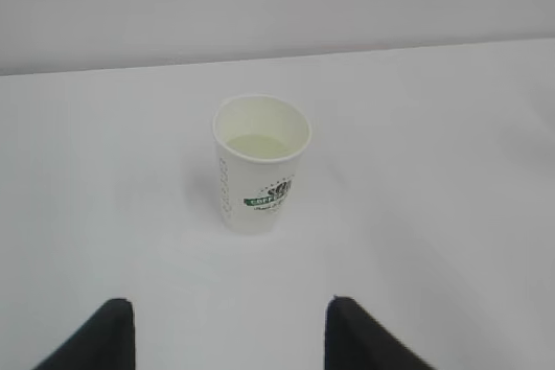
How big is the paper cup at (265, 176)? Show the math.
Real size ≈ 12.5 cm
Edge pixels: (258, 97), (271, 228)
Apparent size = √((271 − 258)² + (228 − 97)²) = 132 px
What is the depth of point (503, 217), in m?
0.529
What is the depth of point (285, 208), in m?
0.525
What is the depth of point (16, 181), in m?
0.531
